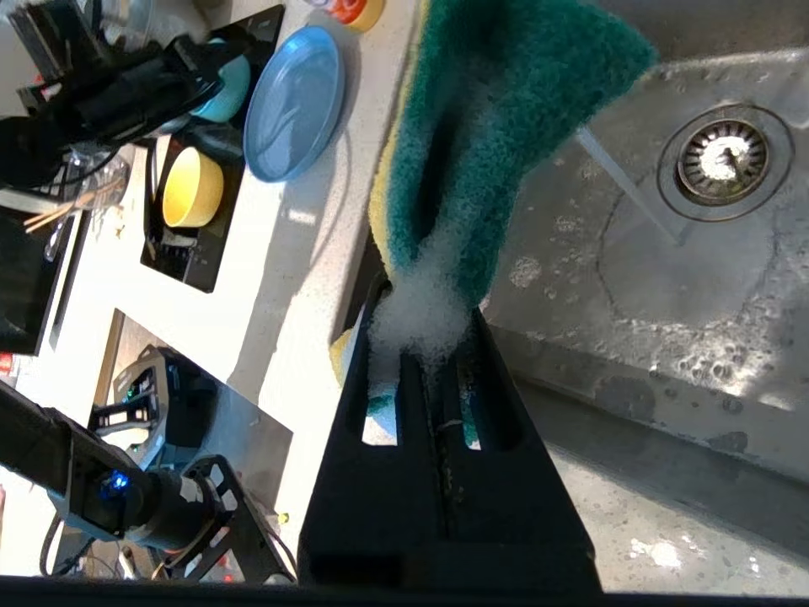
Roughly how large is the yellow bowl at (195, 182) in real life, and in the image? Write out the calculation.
Actual size ≈ 11.0 cm
Opposite edges: (185, 227), (202, 154)
Size in the image = √((202 − 185)² + (227 − 154)²) = 75 px
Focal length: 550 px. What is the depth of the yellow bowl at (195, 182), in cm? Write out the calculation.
Depth = focal length × actual size ÷ size in the image = 550 × 11.0 ÷ 75 = 80.7 cm
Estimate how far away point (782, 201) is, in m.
0.483
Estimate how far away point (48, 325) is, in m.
1.374
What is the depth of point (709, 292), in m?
0.516
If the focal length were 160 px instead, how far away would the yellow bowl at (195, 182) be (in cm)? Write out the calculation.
Depth = focal length × actual size ÷ size in the image = 160 × 11.0 ÷ 75 = 23.5 cm
